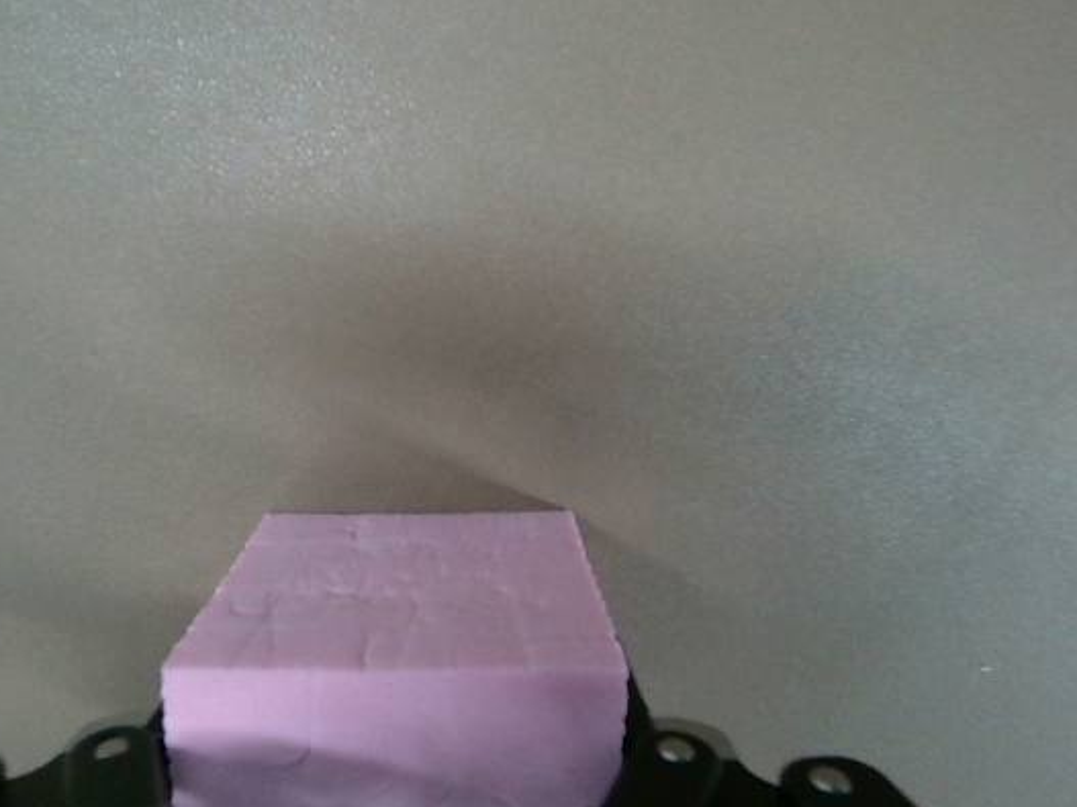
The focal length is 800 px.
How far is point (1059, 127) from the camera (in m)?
0.150
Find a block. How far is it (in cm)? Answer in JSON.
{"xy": [397, 685], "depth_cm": 11.0}
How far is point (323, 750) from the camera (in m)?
0.111
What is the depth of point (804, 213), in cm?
15.3
